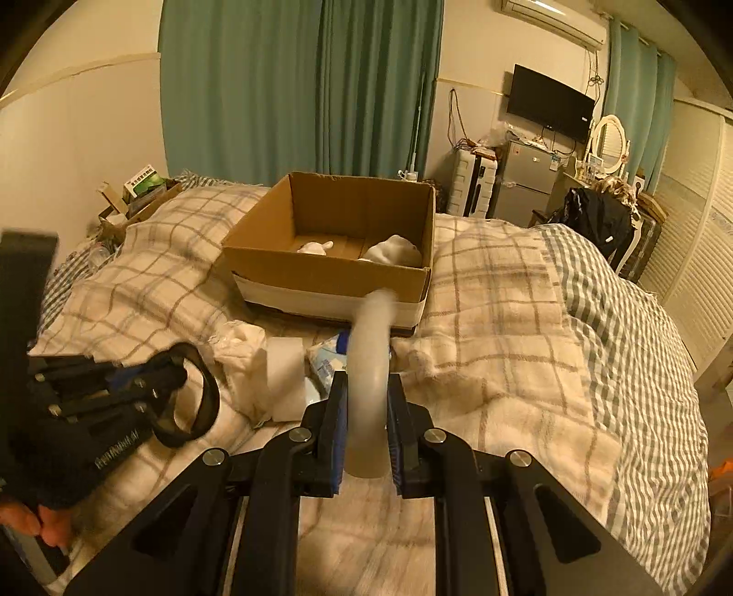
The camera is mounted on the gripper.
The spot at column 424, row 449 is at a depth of 71 mm.
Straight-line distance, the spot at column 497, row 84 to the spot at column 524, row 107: 266 mm.
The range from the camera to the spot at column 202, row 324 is 274 mm.
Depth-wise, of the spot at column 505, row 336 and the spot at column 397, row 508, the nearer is the spot at column 397, row 508.
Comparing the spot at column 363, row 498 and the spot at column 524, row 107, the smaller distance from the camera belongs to the spot at column 363, row 498.
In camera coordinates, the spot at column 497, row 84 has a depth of 1446 mm.
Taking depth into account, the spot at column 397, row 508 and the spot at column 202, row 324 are 263 mm apart.
